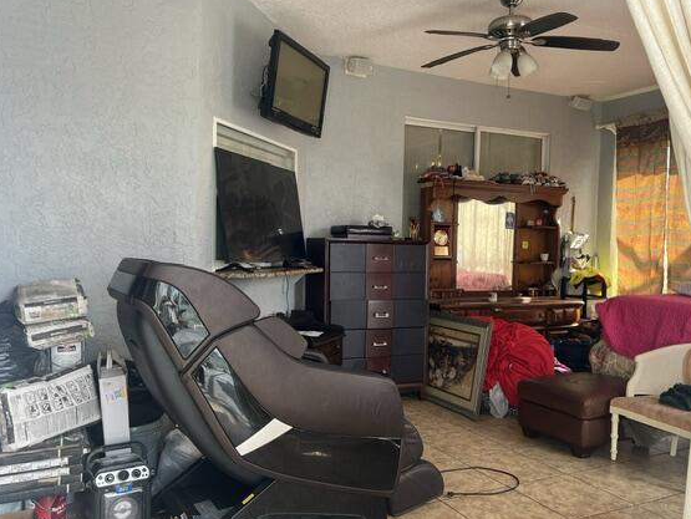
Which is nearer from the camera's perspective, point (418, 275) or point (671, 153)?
point (418, 275)

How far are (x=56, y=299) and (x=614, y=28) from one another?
4.17 metres

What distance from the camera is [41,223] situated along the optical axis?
281 centimetres

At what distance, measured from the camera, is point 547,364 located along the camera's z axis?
422cm

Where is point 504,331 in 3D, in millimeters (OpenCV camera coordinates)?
(1269, 575, 4431)

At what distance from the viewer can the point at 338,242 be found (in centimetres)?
437

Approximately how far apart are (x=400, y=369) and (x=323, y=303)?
2.84 feet

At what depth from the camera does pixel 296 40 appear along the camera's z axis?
4562mm

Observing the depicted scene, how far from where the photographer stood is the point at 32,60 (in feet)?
9.08

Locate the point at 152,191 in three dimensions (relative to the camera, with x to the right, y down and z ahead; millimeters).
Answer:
(-1050, -372, 3058)

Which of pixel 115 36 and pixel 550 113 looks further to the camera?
pixel 550 113

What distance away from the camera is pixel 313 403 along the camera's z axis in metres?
2.16

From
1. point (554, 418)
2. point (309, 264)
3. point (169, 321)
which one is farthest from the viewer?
point (309, 264)

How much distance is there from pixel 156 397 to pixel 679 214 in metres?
5.24

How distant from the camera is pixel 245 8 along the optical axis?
3.81 metres

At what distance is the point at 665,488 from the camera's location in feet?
9.75

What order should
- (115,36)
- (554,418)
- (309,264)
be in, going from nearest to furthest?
(115,36), (554,418), (309,264)

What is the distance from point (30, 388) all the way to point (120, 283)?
73 centimetres

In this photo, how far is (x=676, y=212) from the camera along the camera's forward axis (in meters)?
5.51

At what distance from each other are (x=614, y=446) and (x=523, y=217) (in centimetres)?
303

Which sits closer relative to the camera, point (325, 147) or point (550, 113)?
point (325, 147)

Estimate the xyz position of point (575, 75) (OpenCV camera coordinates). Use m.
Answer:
(2.22, -1.78, 5.39)

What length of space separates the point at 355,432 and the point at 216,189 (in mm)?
1825
